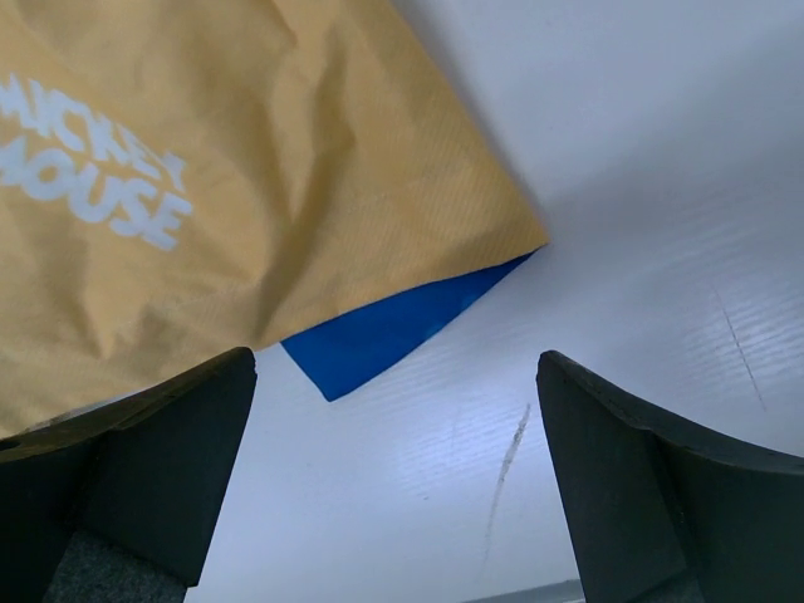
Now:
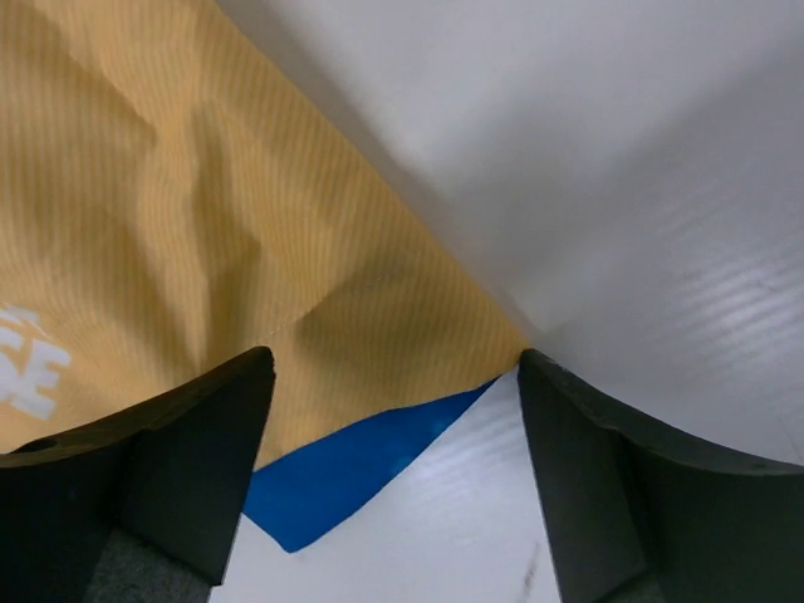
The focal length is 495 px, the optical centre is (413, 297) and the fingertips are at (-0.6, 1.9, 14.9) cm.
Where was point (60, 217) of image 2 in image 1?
[222, 91]
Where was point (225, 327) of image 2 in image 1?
[319, 195]
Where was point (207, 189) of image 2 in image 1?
[328, 85]
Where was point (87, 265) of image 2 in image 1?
[232, 129]
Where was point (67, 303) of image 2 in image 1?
[213, 154]
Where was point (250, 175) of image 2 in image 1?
[361, 79]
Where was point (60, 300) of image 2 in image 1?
[209, 152]
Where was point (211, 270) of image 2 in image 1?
[318, 149]
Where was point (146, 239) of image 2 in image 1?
[274, 117]
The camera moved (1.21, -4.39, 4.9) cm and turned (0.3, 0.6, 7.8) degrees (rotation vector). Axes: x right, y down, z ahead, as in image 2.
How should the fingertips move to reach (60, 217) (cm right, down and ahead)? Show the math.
Match in image 1: (222, 91)
Lens distortion: small
With the camera's turn undone = (222, 91) rotated by (-0.3, -0.6, -7.8) degrees = (190, 121)
Disparity in x = 190 − 60 = 130 px
Pixels from centre = 190 − 413 = -223 px
Depth = (focal length × move right − pixels from centre × move ahead) ÷ disparity = (495 × 1.21 − (-223) × 4.9) ÷ 130 = (598.95 − (-1092.7)) ÷ 130 = 1691.65 ÷ 130 = 13.0 cm
Right of the camera = (x − centre x) × depth ÷ focal length = (60 − 413) × 13.0 ÷ 495 = -9.3 cm
Down from the camera = (y − centre y) × depth ÷ focal length = (217 − 297) × 13.0 ÷ 495 = -2.1 cm
Offset = (right, down, depth) − fingertips = (-9.3, -2.1, 13.0) − (-0.6, 1.9, 14.9) = (-8.7, -4.0, -1.9) cm
Between the fingers? no
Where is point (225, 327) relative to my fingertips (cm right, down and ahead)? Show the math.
Match in image 1: (319, 195)
Lens distortion: small
With the camera's turn undone = (319, 195) rotated by (-0.3, -0.6, -7.8) degrees = (301, 212)
Disparity in y = 212 − 327 = -115 px
Pixels from centre = 212 − 297 = -85 px
Depth = (focal length × move down − pixels from centre × move ahead) ÷ disparity = (495 × (-4.39) − (-85) × 4.9) ÷ (-115) = (-2173.05 − (-416.5)) ÷ (-115) = -1756.55 ÷ (-115) = 15.3 cm
Right of the camera = (x − centre x) × depth ÷ focal length = (225 − 413) × 15.3 ÷ 495 = -5.8 cm
Down from the camera = (y − centre y) × depth ÷ focal length = (327 − 297) × 15.3 ÷ 495 = 0.9 cm
Offset = (right, down, depth) − fingertips = (-5.8, 0.9, 15.3) − (-0.6, 1.9, 14.9) = (-5.2, -1.0, 0.4) cm
Between the fingers? no
